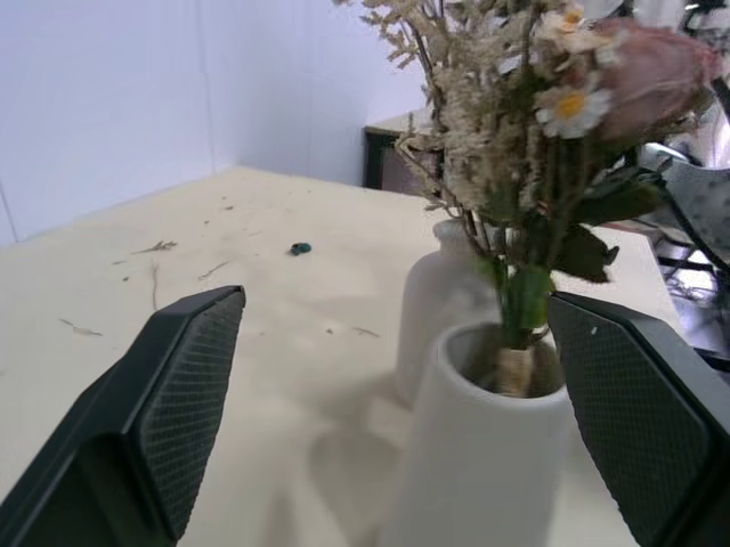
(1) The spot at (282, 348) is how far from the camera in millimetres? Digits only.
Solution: 405
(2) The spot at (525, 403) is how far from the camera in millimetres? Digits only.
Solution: 160
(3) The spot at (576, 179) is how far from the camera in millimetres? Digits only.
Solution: 154
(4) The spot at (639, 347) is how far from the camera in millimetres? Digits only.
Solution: 71
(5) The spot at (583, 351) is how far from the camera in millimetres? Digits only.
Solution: 87
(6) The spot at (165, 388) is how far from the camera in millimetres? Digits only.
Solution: 64
